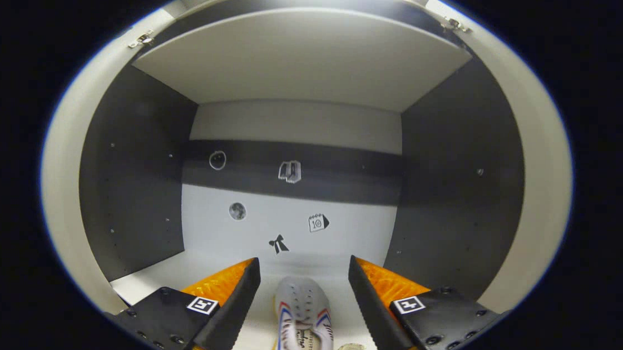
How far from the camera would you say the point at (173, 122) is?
27.9 cm

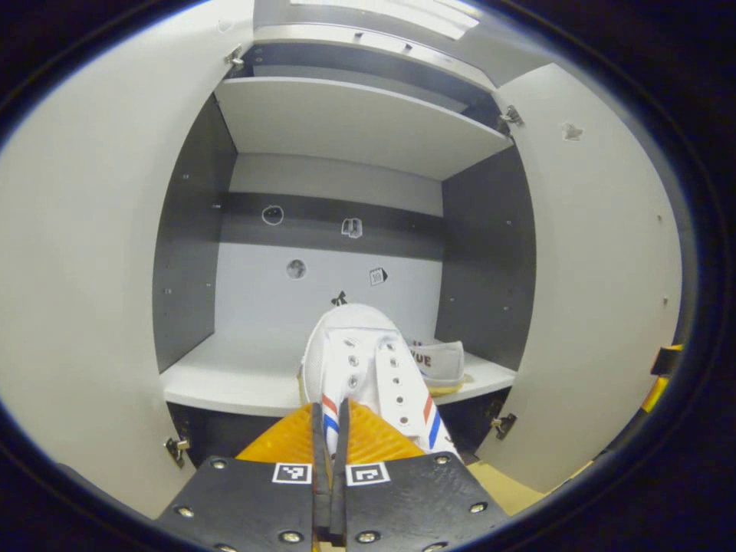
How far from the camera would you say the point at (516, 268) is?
42.3 cm

